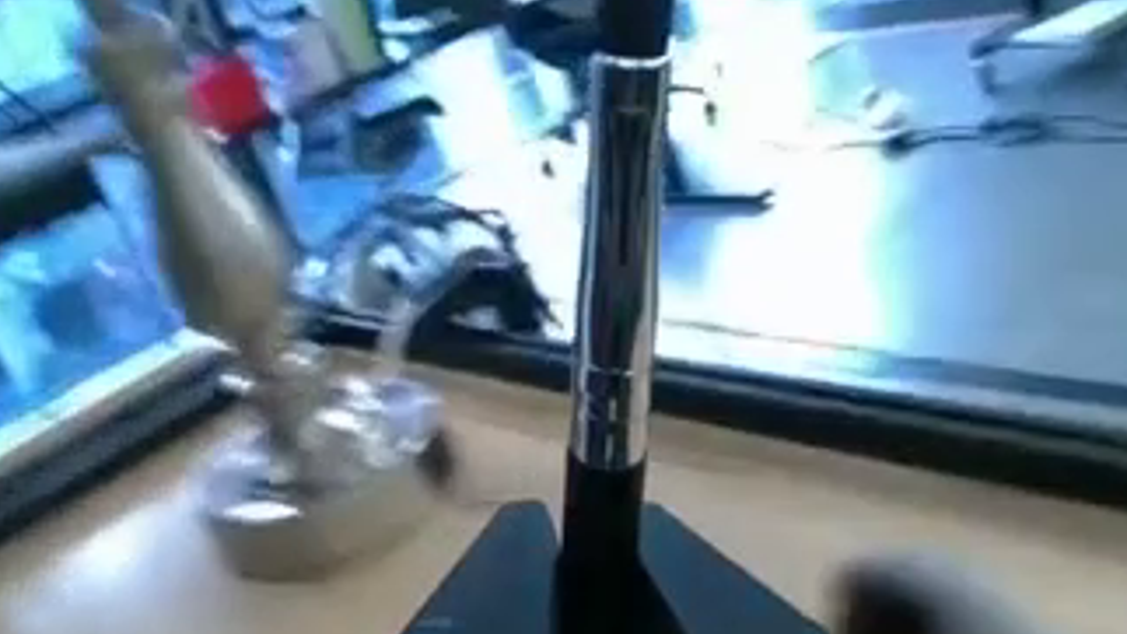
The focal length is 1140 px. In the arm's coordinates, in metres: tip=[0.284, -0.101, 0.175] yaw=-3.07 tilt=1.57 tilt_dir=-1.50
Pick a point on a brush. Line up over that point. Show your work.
Brush: pixel (603, 436)
Where the gripper would land: below the picture
Error right in the picture ≈ 0.005 m
Error up in the picture ≈ -0.014 m (measured parallel to the ground, though from here the point appears above the landing spot)
Picture right, in the arm's axes = (cos(yaw), sin(yaw)) = (cos(-3.07), sin(-3.07)) = (-0.997, -0.072)
Picture up, in the arm's axes = (-sin(yaw), cos(yaw)) = (0.072, -0.997)
Move = error right × picture right + error up × picture up = 0.005 × (-0.997, -0.072) + (-0.014) × (0.072, -0.997) = (-0.006, 0.014) m
Target = tip + move = (0.284, -0.101) + (-0.006, 0.014) = (0.278, -0.087) m
Length of the move = √((-0.006)² + 0.014²) = 0.015 m
Lined up already (within 0.02 m)? 0.015 < 0.02, so yes
